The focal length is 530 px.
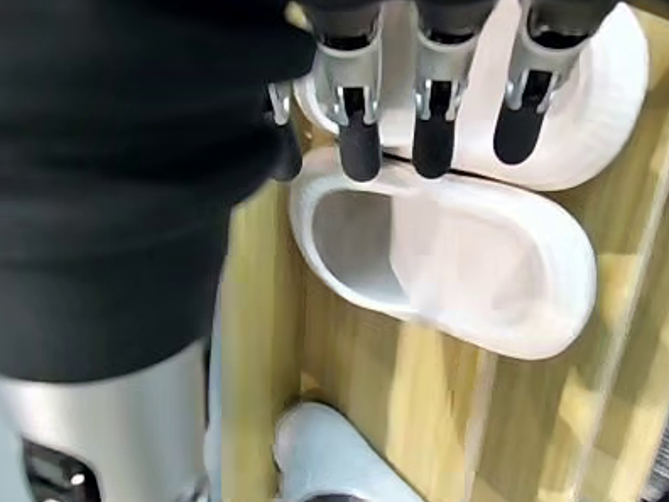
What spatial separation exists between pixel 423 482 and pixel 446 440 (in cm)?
4.3

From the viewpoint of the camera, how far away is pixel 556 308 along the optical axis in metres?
0.263

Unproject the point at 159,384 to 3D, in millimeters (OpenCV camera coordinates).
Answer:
(-23, 18, 70)

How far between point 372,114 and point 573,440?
15.77 inches

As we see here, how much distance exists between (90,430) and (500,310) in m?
0.249

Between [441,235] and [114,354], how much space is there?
0.880ft

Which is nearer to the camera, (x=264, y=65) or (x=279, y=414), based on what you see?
(x=264, y=65)

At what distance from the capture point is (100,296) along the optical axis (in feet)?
0.199

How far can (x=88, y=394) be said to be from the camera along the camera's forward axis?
66 mm

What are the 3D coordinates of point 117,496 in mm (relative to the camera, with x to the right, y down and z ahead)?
(-31, 35, 75)

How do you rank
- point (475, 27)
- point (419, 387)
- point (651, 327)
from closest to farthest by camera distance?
point (475, 27) → point (419, 387) → point (651, 327)

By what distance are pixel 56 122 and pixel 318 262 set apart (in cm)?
27.3

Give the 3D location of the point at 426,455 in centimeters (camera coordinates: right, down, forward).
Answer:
(6.7, 14.9, 37.9)

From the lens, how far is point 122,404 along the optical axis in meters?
0.069

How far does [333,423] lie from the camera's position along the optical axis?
44.4 cm

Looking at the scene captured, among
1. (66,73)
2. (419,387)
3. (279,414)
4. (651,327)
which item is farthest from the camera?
(651,327)

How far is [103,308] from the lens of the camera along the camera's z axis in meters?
0.061

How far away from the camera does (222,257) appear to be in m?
0.073

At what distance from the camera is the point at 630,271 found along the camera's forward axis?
413mm

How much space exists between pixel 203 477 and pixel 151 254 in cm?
4.4

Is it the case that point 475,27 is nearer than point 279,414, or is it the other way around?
point 475,27

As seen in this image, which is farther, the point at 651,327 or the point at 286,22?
the point at 651,327

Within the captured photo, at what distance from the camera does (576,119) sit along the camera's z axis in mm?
250
